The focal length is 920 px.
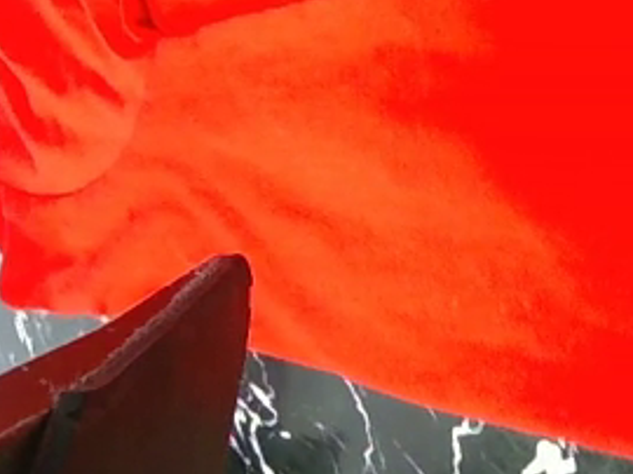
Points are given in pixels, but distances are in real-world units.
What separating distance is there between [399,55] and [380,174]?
0.112 ft

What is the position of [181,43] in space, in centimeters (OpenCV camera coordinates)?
(-4.1, -6.0, 29.2)

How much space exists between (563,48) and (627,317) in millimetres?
57

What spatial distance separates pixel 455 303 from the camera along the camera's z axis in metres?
0.227

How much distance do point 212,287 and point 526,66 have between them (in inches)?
3.38

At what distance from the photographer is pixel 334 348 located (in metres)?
0.282

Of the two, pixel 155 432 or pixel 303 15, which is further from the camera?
pixel 303 15

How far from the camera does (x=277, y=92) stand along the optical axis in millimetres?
259

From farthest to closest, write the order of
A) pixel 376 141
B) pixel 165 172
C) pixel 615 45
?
pixel 165 172 > pixel 376 141 > pixel 615 45

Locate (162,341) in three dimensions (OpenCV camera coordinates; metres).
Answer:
(-0.018, 0.012, 0.114)

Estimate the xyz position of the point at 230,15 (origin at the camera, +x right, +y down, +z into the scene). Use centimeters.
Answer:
(-2.4, -6.4, 26.9)

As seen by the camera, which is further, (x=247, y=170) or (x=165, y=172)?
(x=165, y=172)

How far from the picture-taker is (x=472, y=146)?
0.667ft

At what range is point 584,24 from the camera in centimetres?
16.8

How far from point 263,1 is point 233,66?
0.086ft

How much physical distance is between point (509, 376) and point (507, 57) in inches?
3.04

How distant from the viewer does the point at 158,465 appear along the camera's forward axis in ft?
0.373

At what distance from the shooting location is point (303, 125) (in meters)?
0.255

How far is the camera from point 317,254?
272 millimetres

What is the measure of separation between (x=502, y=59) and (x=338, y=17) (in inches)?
2.16

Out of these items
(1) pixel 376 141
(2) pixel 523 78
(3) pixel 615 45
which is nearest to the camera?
(3) pixel 615 45

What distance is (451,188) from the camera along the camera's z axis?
21.4cm

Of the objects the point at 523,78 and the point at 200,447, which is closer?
the point at 200,447
